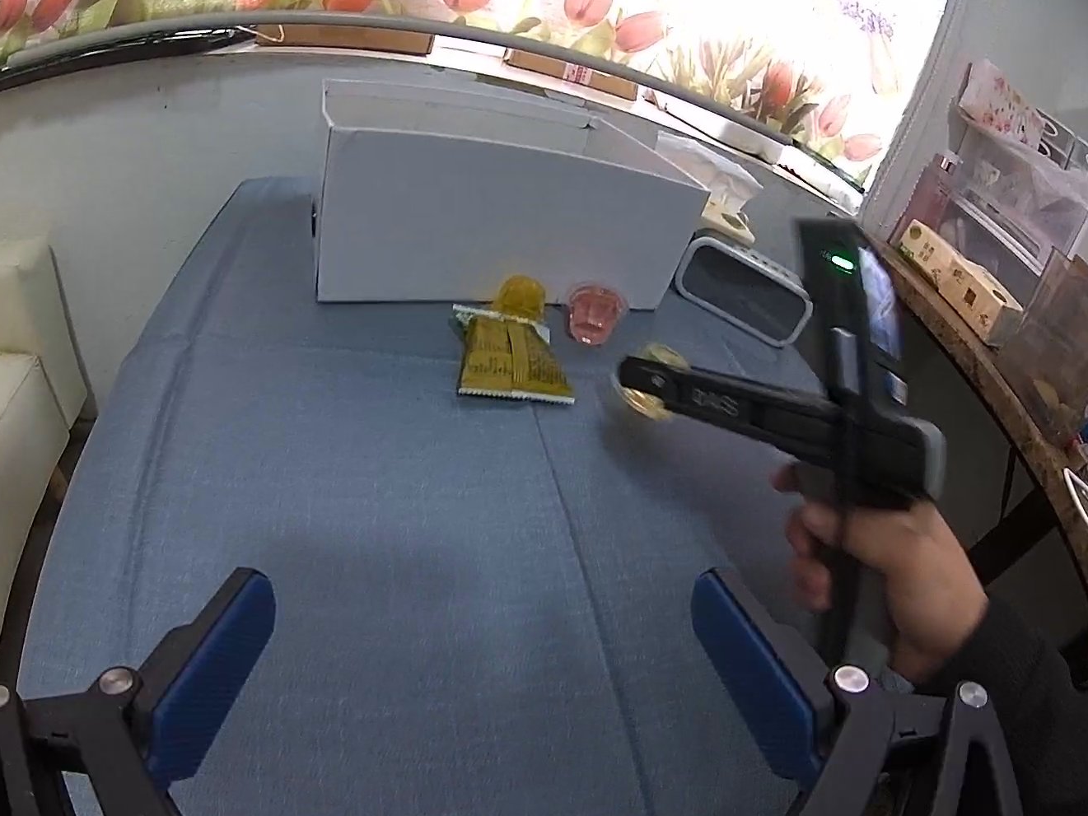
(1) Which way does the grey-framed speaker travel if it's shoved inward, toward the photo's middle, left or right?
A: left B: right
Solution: A
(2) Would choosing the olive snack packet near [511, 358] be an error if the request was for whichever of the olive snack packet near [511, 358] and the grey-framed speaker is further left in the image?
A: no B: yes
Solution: A
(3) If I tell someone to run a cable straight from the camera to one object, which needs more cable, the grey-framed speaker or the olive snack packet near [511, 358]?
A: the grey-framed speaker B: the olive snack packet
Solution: A
